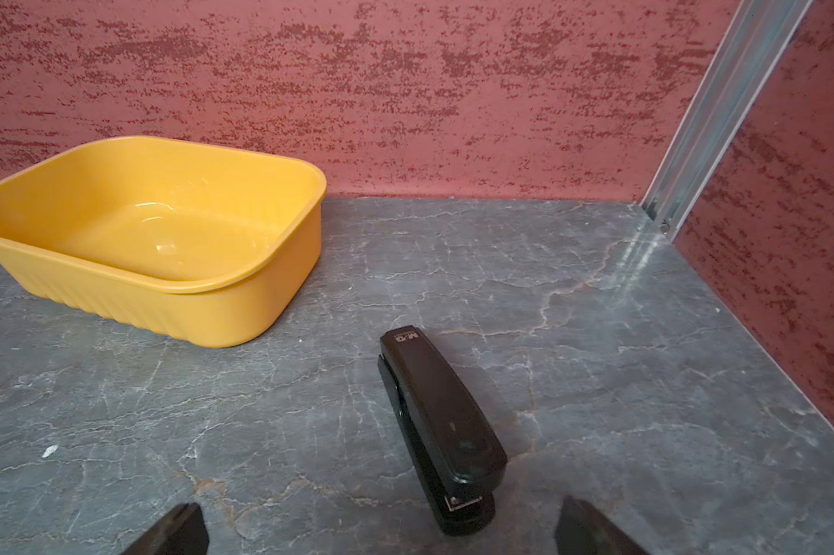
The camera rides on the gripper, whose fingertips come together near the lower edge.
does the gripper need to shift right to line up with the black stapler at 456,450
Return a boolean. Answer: true
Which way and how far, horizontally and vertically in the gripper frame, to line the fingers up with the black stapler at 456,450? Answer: right: 34 mm and down: 35 mm
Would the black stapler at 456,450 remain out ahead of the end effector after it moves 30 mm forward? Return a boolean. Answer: true
